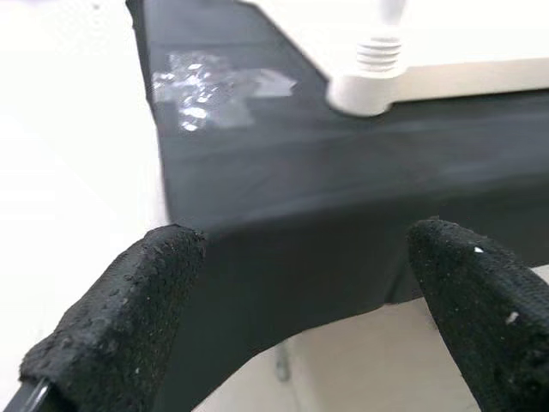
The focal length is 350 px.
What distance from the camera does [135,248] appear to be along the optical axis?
0.079m

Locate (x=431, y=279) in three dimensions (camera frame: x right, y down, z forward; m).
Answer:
(0.041, 0.018, 0.090)

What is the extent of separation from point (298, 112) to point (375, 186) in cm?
9.0

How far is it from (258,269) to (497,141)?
0.201 metres

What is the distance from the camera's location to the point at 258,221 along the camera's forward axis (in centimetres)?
17.8

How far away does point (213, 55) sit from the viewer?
1.070 feet

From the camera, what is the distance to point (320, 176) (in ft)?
0.676

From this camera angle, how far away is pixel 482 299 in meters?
0.070

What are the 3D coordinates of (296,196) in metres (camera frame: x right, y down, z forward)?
(0.013, -0.009, 0.192)

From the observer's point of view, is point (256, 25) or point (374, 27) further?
point (256, 25)

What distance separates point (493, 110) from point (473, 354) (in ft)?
0.914

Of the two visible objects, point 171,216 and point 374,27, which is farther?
point 374,27

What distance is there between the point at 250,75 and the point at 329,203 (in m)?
0.167

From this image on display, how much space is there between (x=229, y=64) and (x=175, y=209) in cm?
18.9

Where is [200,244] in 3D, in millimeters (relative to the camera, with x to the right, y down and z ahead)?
(-21, 9, 101)

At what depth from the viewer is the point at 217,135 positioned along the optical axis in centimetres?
23.1

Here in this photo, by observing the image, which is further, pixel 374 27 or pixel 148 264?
pixel 374 27

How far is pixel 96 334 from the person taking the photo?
5.7cm

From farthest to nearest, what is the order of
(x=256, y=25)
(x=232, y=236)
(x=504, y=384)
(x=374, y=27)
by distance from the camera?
1. (x=256, y=25)
2. (x=374, y=27)
3. (x=232, y=236)
4. (x=504, y=384)

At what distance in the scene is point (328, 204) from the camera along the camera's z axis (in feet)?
0.623

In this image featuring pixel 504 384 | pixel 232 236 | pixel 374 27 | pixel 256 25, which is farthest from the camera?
pixel 256 25

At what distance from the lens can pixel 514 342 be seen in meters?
0.061

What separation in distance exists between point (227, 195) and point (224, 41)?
0.771 ft
